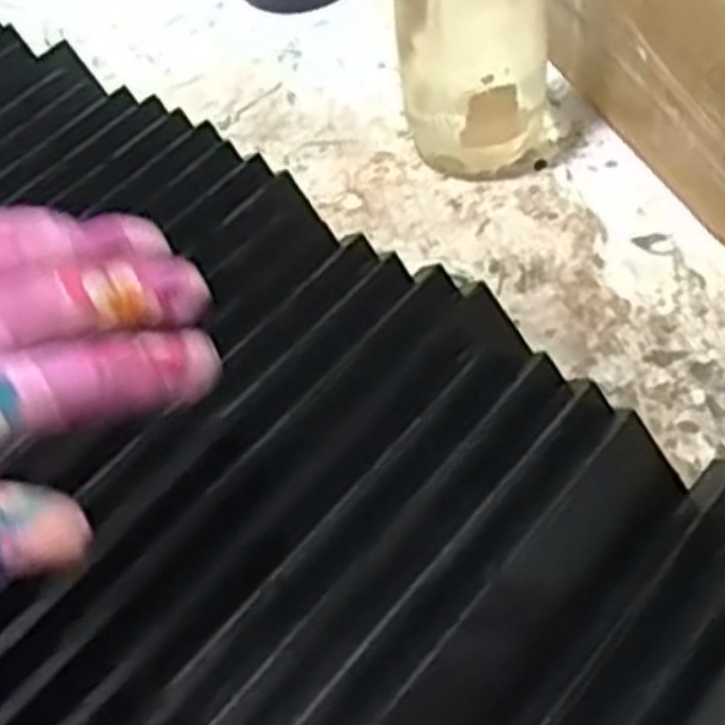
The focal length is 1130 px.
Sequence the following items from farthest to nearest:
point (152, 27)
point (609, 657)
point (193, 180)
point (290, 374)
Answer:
point (152, 27)
point (193, 180)
point (290, 374)
point (609, 657)

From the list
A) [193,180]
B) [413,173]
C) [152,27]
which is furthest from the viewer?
[152,27]

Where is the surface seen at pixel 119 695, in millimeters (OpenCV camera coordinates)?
(-82, 112, 394)

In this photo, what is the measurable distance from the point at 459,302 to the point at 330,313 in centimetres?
5.5

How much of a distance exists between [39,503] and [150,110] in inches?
12.67

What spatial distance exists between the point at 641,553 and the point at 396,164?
0.267m

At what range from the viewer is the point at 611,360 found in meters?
0.517

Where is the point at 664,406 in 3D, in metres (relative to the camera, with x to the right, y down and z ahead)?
(0.132, 0.019, 0.502)

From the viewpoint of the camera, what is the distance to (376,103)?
0.645 metres

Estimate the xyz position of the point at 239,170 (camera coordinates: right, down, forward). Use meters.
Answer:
(-0.061, -0.094, 0.550)

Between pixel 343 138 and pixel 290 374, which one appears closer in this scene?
pixel 290 374

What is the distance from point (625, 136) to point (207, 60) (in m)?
0.261

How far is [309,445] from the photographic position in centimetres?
44.6

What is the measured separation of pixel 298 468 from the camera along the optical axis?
1.445ft

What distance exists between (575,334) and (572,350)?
1.0cm

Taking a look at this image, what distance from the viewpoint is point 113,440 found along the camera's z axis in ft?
1.466

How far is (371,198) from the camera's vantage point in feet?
1.964

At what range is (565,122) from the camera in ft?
2.037

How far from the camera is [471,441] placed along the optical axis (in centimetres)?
44.3

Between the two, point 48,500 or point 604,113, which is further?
point 604,113

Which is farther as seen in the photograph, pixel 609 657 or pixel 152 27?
pixel 152 27

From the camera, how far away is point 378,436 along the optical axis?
1.461 feet
